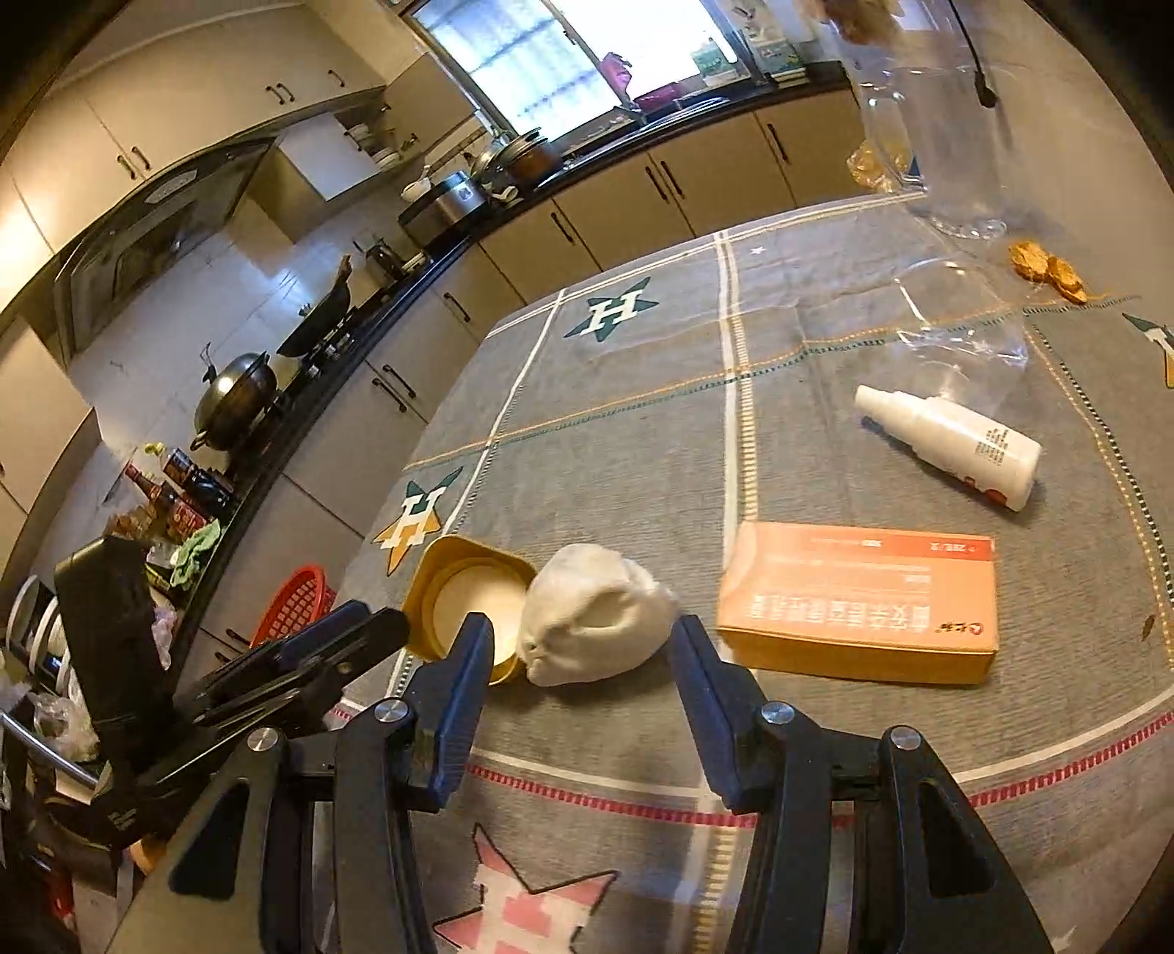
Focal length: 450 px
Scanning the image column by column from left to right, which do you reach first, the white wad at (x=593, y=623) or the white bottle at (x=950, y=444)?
the white wad
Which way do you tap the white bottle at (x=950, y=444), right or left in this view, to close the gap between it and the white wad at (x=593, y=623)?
left
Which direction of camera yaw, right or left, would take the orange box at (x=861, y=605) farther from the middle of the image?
left
